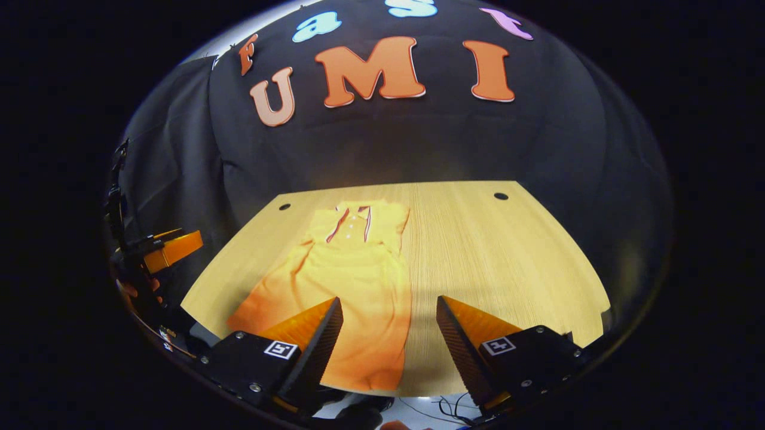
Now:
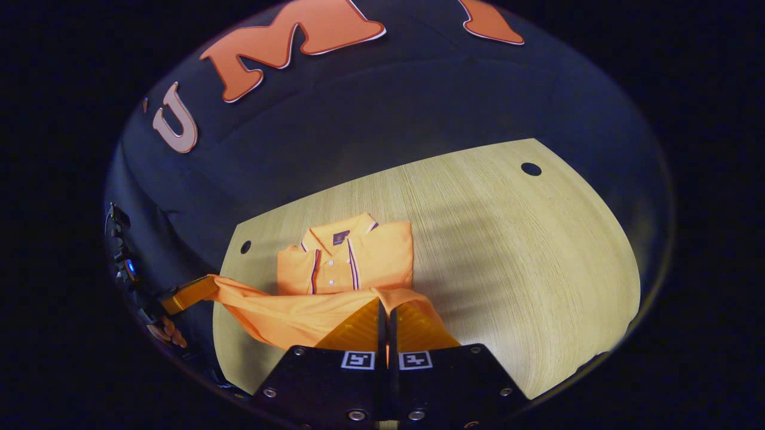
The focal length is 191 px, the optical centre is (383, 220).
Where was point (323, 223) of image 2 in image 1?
[354, 200]
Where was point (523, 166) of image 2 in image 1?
[496, 194]
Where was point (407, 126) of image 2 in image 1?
[424, 157]
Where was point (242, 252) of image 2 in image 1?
[280, 209]
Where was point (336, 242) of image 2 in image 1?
[360, 210]
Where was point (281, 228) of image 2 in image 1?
[321, 200]
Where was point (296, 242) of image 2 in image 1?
[331, 207]
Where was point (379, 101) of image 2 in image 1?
[412, 138]
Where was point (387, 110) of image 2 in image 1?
[415, 144]
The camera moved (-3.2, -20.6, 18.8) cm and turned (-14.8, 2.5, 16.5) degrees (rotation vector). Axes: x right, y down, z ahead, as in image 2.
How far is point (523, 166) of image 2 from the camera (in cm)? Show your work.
In image 1: (496, 194)
Lens distortion: too large to triangulate
Estimated depth: about 34.9 cm
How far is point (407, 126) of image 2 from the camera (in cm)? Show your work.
In image 1: (424, 157)
Lens distortion: too large to triangulate
Estimated depth: about 37.4 cm
